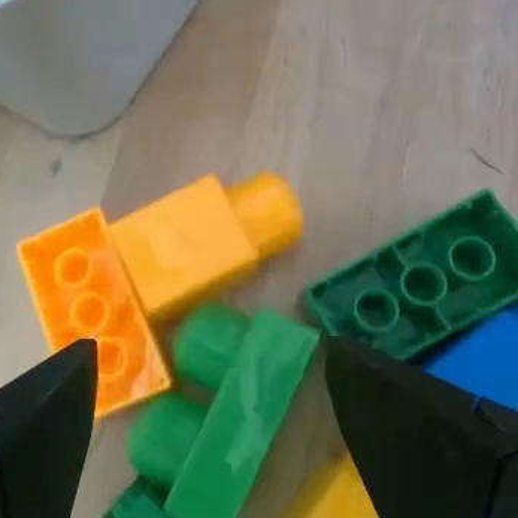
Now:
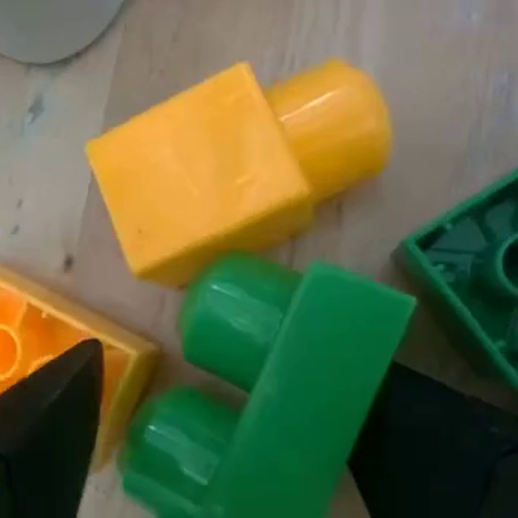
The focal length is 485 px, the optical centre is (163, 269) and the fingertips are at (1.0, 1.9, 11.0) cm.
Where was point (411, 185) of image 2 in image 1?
[314, 253]
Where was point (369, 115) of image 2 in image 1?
[290, 212]
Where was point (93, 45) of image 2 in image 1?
[104, 129]
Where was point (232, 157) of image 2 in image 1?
[207, 234]
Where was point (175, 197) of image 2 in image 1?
[169, 258]
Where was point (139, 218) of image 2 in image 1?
[148, 275]
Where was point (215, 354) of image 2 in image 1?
[195, 369]
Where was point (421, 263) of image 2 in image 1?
[313, 305]
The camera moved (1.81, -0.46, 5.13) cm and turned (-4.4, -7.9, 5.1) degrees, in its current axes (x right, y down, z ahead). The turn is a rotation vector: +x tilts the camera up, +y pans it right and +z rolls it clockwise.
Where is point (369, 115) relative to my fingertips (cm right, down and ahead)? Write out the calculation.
In image 1: (290, 212)
Lens distortion: small
Without the rotation = (290, 212) rotated by (4.4, 7.9, -5.1) degrees = (359, 155)
Parallax in y = 155 − 115 = 40 px
Pixels from centre = 155 − 269 = -114 px
Depth = (focal length × move down − pixels from centre × move ahead) ÷ parallax = (485 × (-0.46) − (-114) × 5.13) ÷ 40 = (-223.1 − (-584.82)) ÷ 40 = 361.72 ÷ 40 = 9.0 cm
Right of the camera = (x − centre x) × depth ÷ focal length = (369 − 163) × 9.0 ÷ 485 = 3.8 cm
Down from the camera = (y − centre y) × depth ÷ focal length = (115 − 269) × 9.0 ÷ 485 = -2.9 cm
Offset = (right, down, depth) − fingertips = (3.8, -2.9, 9.0) − (1.0, 1.9, 11.0) = (2.8, -4.8, -2.0) cm
Between the fingers? no
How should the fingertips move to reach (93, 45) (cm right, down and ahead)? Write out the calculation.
In image 1: (104, 129)
Lens distortion: small
Without the rotation = (104, 129) rotated by (4.4, 7.9, -5.1) degrees = (156, 92)
Parallax in x = 156 − 93 = 63 px
Pixels from centre = 156 − 163 = -7 px
Depth = (focal length × move right − pixels from centre × move ahead) ÷ parallax = (485 × 1.81 − (-7) × 5.13) ÷ 63 = (877.85 − (-35.91)) ÷ 63 = 913.76 ÷ 63 = 14.5 cm
Right of the camera = (x − centre x) × depth ÷ focal length = (93 − 163) × 14.5 ÷ 485 = -2.1 cm
Down from the camera = (y − centre y) × depth ÷ focal length = (45 − 269) × 14.5 ÷ 485 = -6.7 cm
Offset = (right, down, depth) − fingertips = (-2.1, -6.7, 14.5) − (1.0, 1.9, 11.0) = (-3.1, -8.6, 3.5) cm
Between the fingers? no
